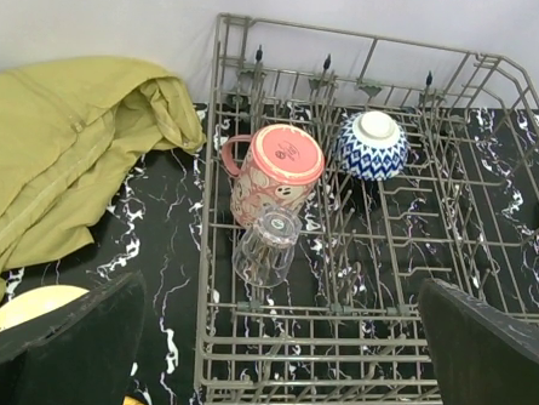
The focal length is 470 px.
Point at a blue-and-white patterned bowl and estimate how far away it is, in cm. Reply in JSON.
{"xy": [371, 144], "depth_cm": 65.6}
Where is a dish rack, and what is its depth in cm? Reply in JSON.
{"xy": [333, 338], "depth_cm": 56.0}
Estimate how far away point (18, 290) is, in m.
0.551
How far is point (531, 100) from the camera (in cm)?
89.5
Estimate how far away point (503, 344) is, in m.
0.094
